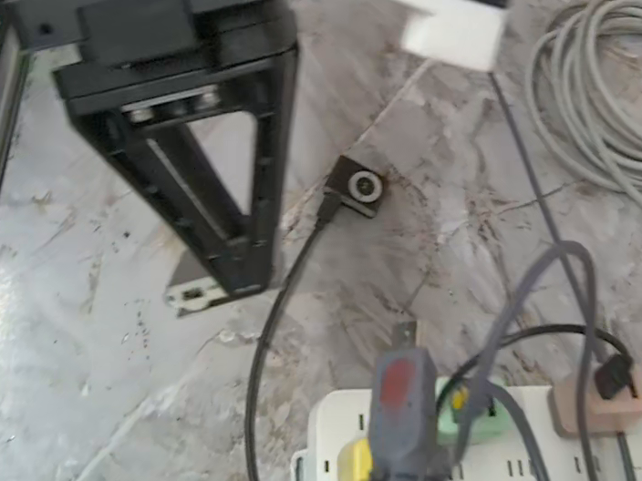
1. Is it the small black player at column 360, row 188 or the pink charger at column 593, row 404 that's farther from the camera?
small black player
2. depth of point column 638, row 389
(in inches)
13
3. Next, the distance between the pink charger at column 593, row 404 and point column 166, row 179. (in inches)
10
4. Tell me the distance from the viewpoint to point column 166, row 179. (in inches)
8
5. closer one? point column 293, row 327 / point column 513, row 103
point column 293, row 327
